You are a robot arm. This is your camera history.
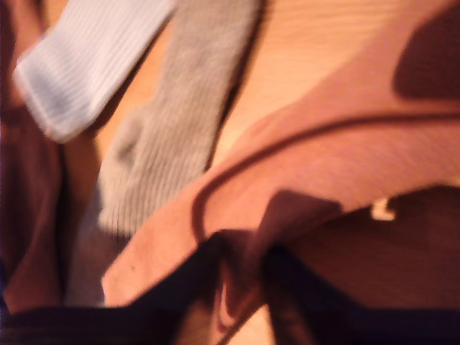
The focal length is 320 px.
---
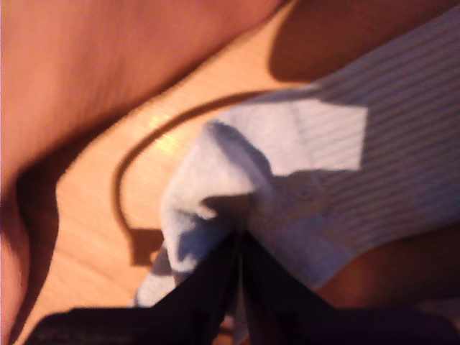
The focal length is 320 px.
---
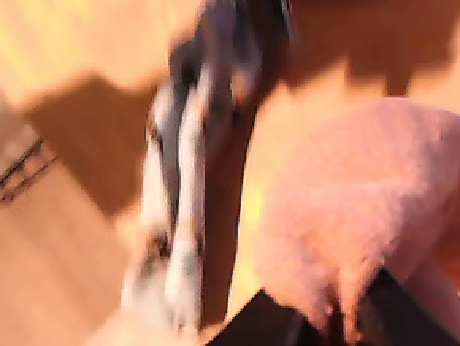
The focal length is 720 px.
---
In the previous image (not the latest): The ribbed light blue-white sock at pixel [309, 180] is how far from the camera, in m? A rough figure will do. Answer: 0.12 meters
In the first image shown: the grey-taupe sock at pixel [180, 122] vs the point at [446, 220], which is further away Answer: the grey-taupe sock at pixel [180, 122]
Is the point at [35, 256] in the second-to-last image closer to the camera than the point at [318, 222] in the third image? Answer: no
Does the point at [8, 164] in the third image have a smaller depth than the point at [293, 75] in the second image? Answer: no
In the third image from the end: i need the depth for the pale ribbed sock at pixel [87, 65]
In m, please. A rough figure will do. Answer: 0.18 meters
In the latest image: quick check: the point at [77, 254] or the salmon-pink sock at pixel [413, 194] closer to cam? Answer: the salmon-pink sock at pixel [413, 194]
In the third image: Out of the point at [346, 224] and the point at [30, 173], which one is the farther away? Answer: the point at [30, 173]
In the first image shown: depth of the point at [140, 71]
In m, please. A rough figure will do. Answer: 0.18 meters
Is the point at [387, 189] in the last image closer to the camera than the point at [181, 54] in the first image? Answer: yes
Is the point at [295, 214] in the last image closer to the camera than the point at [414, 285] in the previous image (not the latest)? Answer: yes
